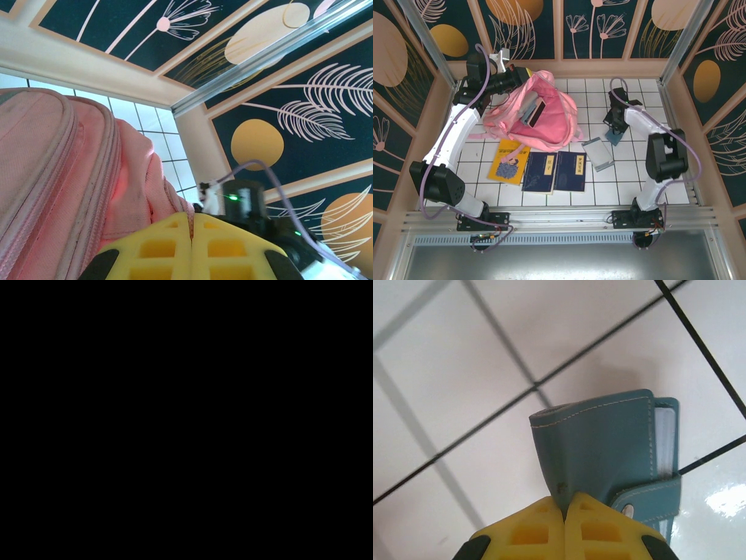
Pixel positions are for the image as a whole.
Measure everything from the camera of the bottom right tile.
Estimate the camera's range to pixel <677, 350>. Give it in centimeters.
Close to 14.9 cm.

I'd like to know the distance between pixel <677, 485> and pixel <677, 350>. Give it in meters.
They're about 0.081 m apart.

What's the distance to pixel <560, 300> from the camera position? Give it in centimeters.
Somewhere near 15.8 cm.

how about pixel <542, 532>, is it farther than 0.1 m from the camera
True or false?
false

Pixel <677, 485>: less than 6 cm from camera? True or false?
false

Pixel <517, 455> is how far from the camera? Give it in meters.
That's 0.177 m.

